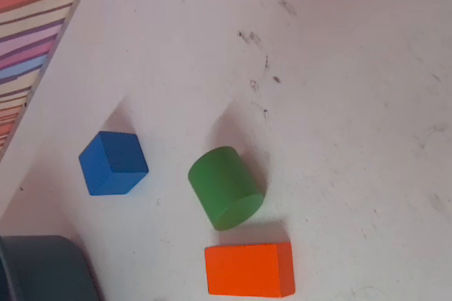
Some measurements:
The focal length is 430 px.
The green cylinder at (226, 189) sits 21.6 centimetres from the camera.
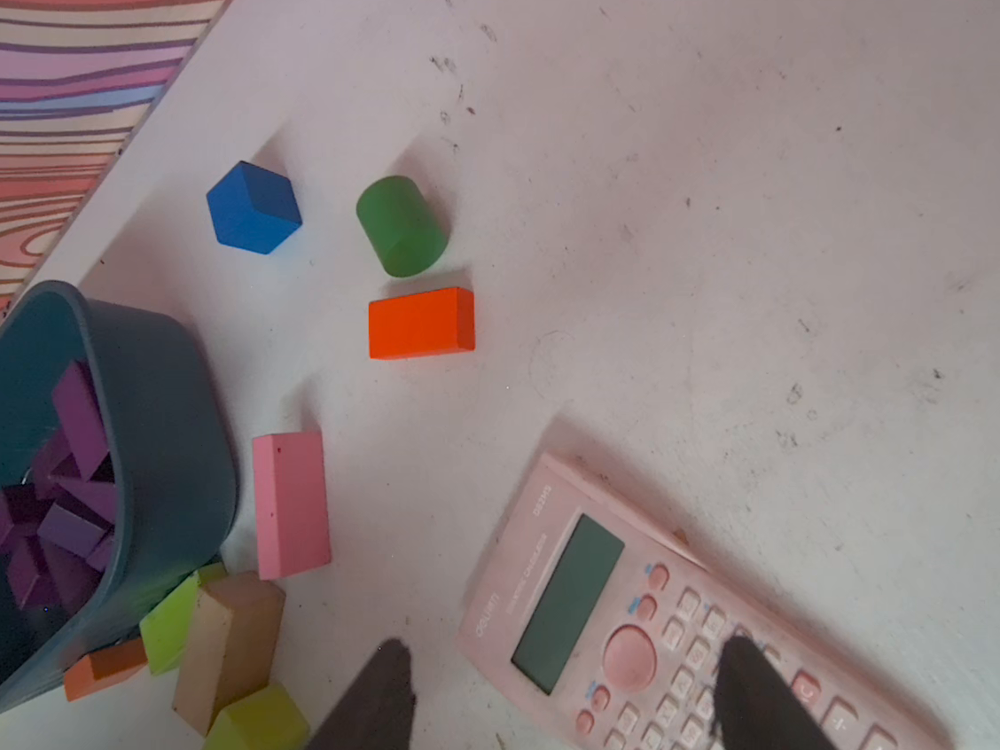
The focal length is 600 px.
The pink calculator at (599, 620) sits 21.3 centimetres from the camera.
